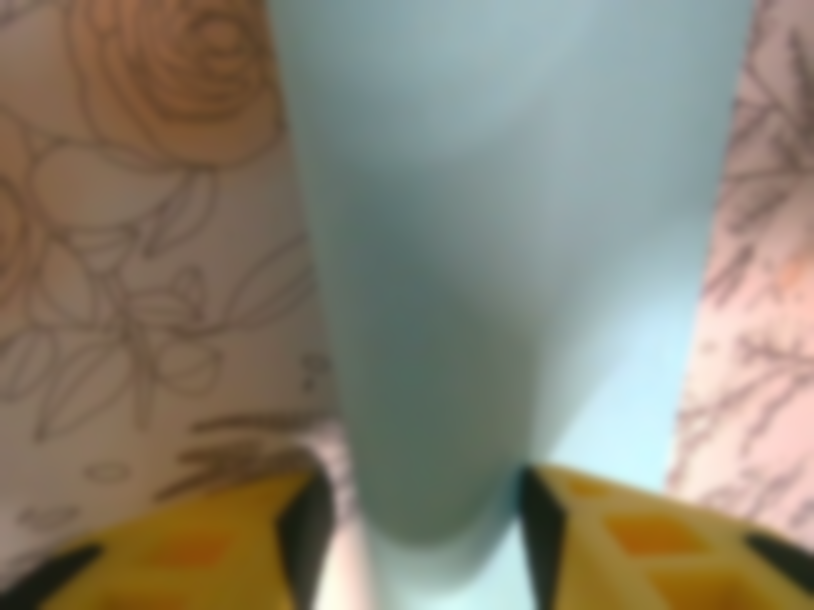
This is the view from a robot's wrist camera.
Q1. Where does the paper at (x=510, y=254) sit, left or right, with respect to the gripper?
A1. right

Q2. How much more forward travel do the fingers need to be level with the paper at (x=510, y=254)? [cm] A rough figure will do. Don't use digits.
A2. one centimetre

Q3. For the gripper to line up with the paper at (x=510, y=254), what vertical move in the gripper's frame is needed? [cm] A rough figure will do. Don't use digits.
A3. four centimetres up

